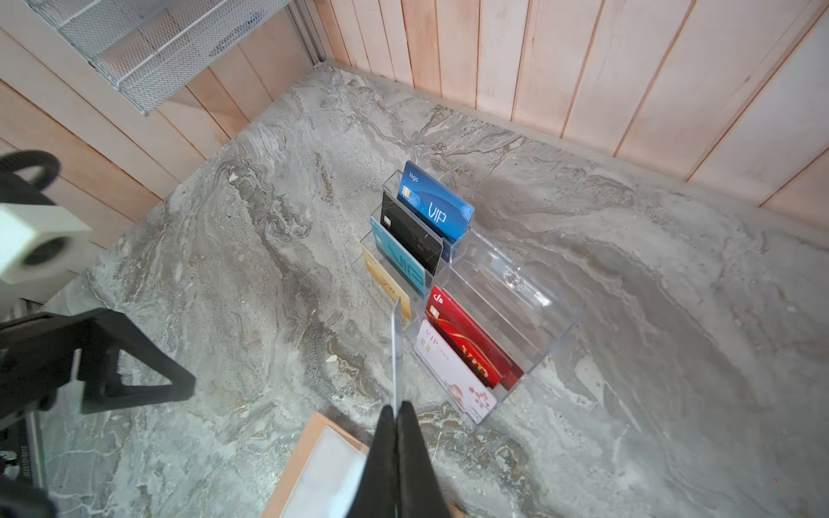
Q: If this image were a map with north pointing down, which of the white card near [473, 398] or the black card near [424, 245] would lie further north?
A: the white card
Q: Zoomed in at the bottom of this image and scrolling up, which of the black card near [424, 245] or the white card near [473, 398] comes into view first?
A: the white card
Q: Should the gripper head right in the camera's view if it wants to get sideways closer to the white card near [473, 398]?
A: yes
